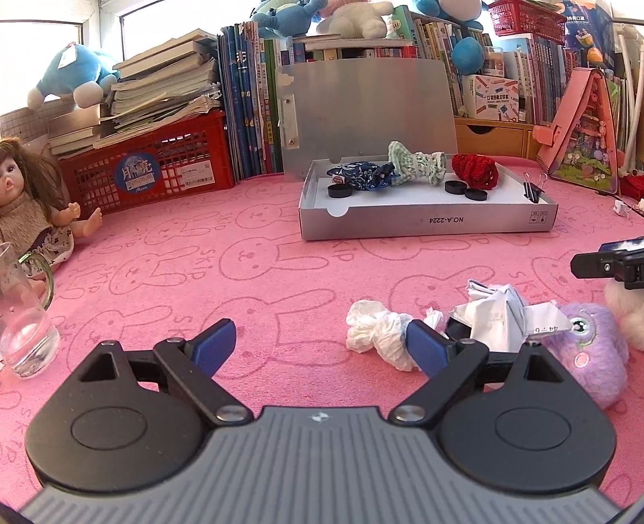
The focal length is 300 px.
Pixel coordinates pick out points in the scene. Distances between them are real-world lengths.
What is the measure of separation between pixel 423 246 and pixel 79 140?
622 millimetres

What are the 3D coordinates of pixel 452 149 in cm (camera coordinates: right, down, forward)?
(24.0, -19.2, 49.5)

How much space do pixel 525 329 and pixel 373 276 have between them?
0.454ft

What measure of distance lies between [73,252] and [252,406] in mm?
424

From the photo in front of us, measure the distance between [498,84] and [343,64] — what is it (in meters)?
0.334

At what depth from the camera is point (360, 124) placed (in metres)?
0.494

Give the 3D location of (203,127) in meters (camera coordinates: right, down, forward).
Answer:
(-0.205, -0.217, 0.459)

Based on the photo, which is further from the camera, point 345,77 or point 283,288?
point 345,77

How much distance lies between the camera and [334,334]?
7.78 inches

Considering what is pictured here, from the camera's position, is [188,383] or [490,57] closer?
[188,383]

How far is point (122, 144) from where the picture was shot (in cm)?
45.0

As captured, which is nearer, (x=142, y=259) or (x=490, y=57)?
(x=142, y=259)

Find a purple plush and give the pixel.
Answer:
(587,354)

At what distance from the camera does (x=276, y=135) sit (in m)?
0.517

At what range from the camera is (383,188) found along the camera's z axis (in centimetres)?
42.7

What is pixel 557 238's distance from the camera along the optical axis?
27.5cm

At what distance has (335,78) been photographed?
474 millimetres

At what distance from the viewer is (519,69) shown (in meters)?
0.470

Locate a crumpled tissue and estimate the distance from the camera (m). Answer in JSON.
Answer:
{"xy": [378, 336], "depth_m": 0.160}
